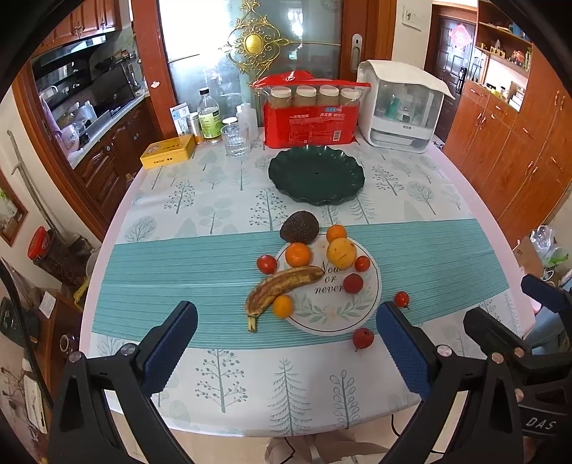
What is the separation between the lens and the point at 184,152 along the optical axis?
0.60 meters

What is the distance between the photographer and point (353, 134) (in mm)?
633

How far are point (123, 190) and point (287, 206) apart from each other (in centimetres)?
159.0

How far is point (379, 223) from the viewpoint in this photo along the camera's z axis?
0.45m

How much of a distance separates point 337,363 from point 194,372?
22.5cm

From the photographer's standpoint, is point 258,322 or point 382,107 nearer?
point 258,322

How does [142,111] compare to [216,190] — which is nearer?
[216,190]

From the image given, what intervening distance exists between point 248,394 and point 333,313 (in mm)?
189

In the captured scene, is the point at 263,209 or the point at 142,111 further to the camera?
the point at 142,111

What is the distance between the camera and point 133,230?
458 millimetres

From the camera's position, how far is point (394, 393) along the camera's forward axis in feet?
0.83

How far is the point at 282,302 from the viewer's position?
0.33 m

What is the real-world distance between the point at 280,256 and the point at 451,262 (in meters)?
0.38

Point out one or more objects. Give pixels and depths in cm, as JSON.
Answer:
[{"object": "red package", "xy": [307, 124], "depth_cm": 56.2}, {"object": "yellow round fruit", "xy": [341, 253], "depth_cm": 35.7}, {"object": "empty dark green scalloped plate", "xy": [316, 174], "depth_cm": 54.0}, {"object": "small orange", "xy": [283, 305], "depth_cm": 32.7}, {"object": "spotted brown banana", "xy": [281, 286], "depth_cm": 34.3}, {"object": "round white placemat", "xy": [336, 314], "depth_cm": 34.1}]

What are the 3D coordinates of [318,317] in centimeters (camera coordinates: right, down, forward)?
(5.5, 12.3, 34.0)

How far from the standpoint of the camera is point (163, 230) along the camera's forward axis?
0.45 m

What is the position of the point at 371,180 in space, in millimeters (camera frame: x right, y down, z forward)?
(232, -165, 538)

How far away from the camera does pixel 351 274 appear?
35.6cm
